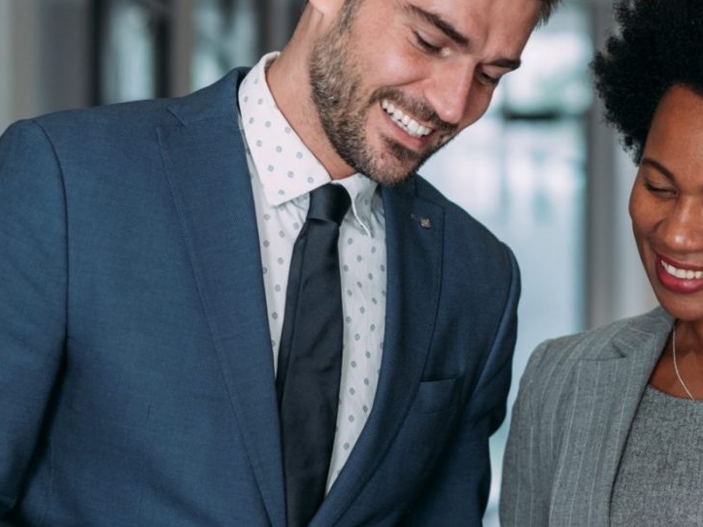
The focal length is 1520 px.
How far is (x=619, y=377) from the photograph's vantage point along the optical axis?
183 centimetres

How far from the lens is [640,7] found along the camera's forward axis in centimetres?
197

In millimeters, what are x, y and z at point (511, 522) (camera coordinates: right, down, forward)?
(200, 325, 1884)

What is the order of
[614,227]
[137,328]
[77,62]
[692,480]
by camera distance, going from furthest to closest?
[614,227] → [77,62] → [692,480] → [137,328]

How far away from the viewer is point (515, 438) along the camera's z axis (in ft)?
6.30

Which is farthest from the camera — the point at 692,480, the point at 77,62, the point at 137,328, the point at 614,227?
the point at 614,227

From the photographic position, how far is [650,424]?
180cm

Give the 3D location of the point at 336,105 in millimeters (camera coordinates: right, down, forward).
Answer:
(-14, -155, 1500)

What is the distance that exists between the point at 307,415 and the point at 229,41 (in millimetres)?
6378

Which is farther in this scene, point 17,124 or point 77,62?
point 77,62

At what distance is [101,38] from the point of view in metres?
5.24

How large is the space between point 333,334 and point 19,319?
311 millimetres

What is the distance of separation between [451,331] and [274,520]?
0.35 meters

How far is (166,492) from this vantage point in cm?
139

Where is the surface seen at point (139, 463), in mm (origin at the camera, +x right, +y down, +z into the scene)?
(-194, 183, 1397)

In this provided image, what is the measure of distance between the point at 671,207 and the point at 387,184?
386mm

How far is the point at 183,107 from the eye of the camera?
5.05 ft

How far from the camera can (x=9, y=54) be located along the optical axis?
13.9 feet

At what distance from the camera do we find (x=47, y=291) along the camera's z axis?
138cm

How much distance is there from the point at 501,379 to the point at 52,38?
3.33m

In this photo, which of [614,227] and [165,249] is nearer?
[165,249]

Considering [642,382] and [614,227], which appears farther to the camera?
[614,227]

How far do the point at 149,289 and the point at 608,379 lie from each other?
26.1 inches
